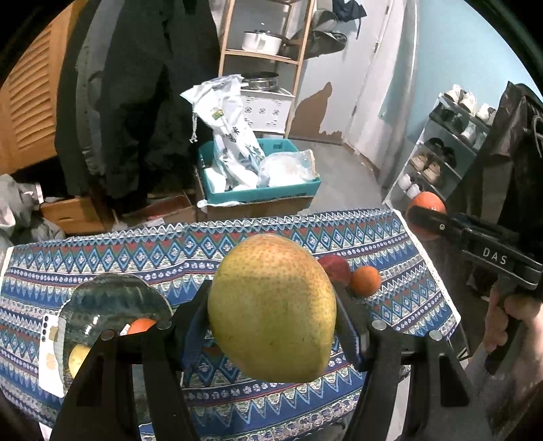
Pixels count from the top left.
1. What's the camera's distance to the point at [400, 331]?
0.324m
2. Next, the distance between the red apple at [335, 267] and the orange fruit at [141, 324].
0.314m
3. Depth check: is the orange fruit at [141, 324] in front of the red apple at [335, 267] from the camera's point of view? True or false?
True
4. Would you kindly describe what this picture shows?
A gripper's dark fingers are around a large, round yellow-green fruit above a blue patterned cloth, in a room with hanging clothes and shelves behind.
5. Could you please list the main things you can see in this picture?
fruit, plate, patterned cloth, shoes on a rack, dark clothes, pot, teal bin
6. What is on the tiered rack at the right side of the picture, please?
shoes
